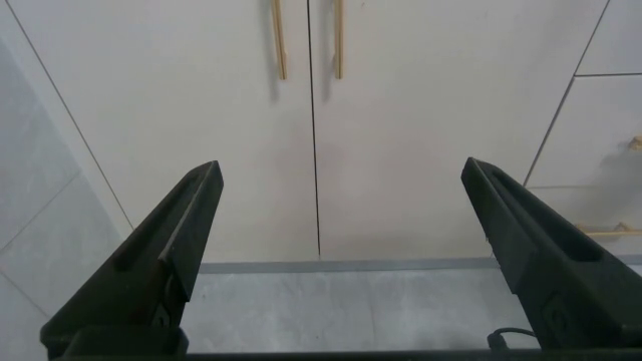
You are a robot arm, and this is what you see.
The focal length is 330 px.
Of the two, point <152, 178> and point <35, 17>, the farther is point <152, 178>.
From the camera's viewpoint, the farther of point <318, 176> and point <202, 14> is point <318, 176>.
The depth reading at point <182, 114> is 0.534 m.
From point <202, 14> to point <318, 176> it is 0.322 m.
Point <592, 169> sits 0.603 m from the camera.
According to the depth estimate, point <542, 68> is 0.482 m from the camera.
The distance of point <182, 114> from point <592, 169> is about 0.754 m.
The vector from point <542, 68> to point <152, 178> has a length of 0.687 m.
